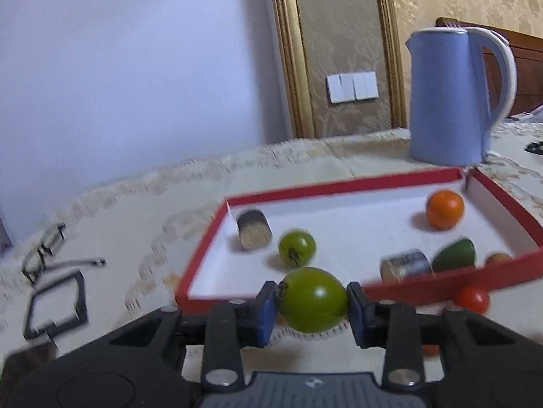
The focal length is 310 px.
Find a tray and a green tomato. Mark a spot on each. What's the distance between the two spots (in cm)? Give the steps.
Tray: pixel (360, 220), depth ≈ 34.6 cm
Green tomato: pixel (312, 297), depth ≈ 12.9 cm
Offset across the image ≈ 6.0 cm
Depth offset = 34.6 - 12.9 = 21.7 cm
Distance = √(offset across the image² + depth offset²) = √(6.0² + 21.7²) = 22.5 cm
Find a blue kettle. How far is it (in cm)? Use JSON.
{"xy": [453, 118], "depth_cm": 44.6}
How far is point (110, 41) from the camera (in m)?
0.722
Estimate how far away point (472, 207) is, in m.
0.336
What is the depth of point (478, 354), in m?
0.063
